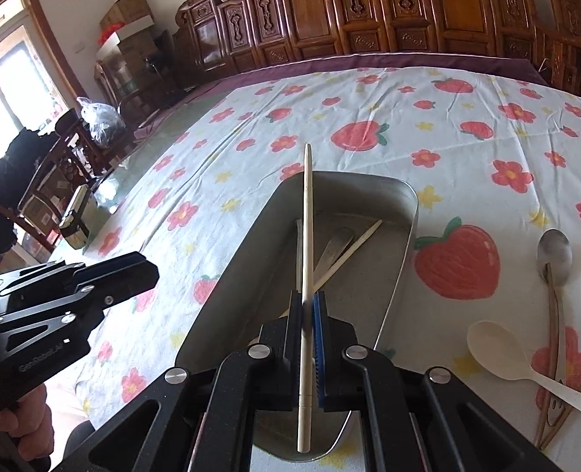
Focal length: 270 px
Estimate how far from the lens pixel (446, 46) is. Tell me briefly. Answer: I'd estimate 75.6 cm.
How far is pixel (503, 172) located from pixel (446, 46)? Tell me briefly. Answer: Around 97.9 cm, point to point.
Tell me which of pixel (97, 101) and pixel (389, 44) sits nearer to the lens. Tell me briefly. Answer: Looks like pixel (389, 44).
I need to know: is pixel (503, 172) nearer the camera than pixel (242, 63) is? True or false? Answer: True
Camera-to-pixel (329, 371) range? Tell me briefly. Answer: Roughly 7.3 cm.
